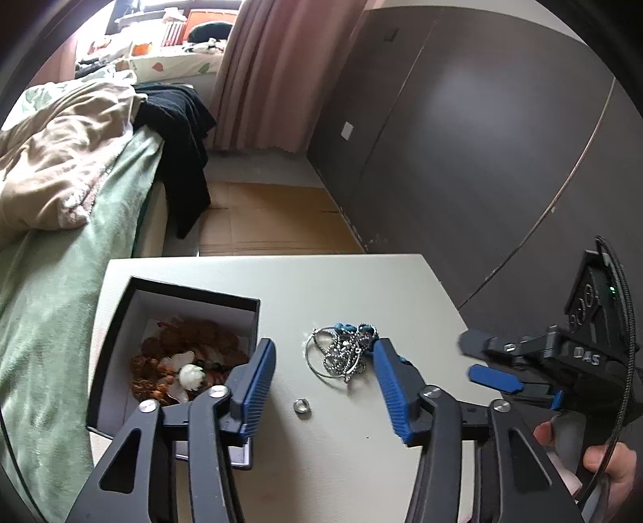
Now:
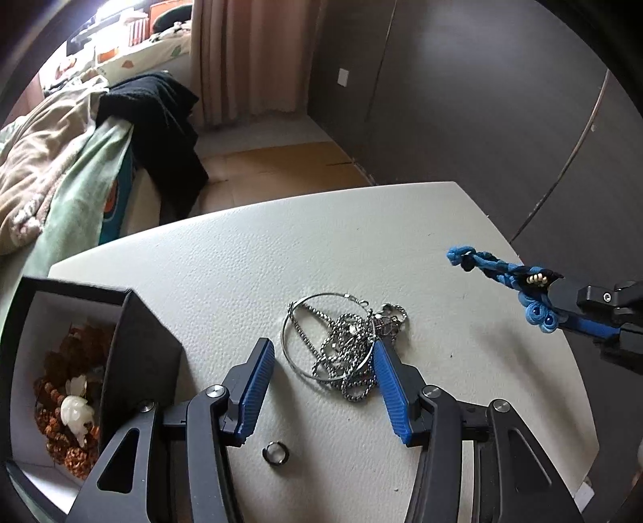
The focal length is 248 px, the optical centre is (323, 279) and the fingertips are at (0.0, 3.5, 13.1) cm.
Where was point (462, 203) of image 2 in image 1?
[422, 275]
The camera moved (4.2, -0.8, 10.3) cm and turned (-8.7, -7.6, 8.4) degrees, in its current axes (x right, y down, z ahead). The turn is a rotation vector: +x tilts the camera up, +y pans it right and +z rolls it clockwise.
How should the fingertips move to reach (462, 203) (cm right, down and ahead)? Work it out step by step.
In image 1: (422, 275)
Lens distortion: too large to triangulate
Depth by eye ≈ 21.7 cm
Right of the camera ≈ 14.3 cm
Down from the camera ≈ -7.8 cm
Offset = (right, down, depth) - fingertips = (14.3, -7.8, 21.7) - (0.0, 3.5, 13.1) = (14.3, -11.3, 8.6) cm
Between the fingers? no
